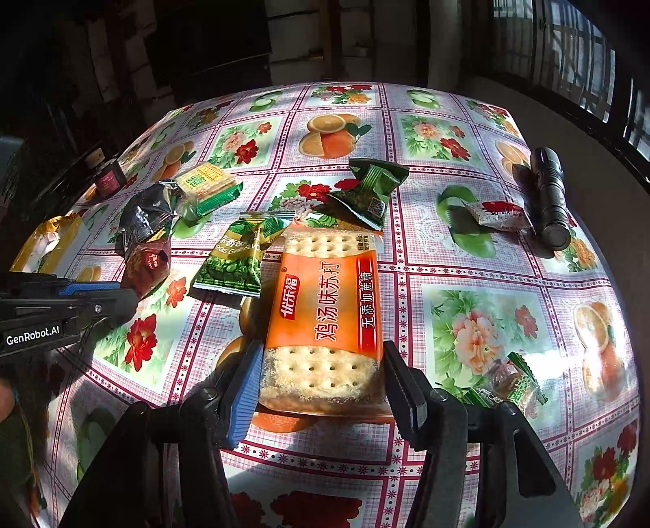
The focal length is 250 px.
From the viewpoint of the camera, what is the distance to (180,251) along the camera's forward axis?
0.618 feet

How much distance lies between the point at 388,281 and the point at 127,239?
22.7 centimetres

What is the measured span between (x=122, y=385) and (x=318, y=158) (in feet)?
0.90

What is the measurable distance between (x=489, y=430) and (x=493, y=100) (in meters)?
1.85

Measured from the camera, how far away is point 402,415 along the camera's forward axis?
71mm

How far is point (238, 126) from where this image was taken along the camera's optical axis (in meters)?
0.30

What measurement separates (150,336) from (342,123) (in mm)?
297

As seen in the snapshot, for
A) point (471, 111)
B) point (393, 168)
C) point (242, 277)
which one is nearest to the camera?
point (242, 277)

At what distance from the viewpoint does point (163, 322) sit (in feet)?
0.49

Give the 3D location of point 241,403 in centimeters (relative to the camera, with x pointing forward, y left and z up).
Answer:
(7.2, 2.6, -4.1)

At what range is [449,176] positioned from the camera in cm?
21.1

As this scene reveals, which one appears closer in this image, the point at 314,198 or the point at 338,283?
the point at 338,283

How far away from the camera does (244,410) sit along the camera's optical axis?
0.242 feet

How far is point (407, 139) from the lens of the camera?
0.23 metres

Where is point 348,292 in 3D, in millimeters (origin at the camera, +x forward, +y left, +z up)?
(125, -14, -6)

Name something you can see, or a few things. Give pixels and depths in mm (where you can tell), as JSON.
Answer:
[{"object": "flowered tablecloth", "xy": [466, 308], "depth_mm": 138}, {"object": "small red-and-white sachet", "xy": [497, 215], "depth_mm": 166}, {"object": "orange cracker pack", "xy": [325, 320], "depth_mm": 117}, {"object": "black flashlight", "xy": [550, 199]}, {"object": "dark green packet", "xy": [372, 190], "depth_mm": 179}]

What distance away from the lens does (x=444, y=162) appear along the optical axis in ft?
0.71

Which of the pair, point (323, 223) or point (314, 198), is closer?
point (323, 223)
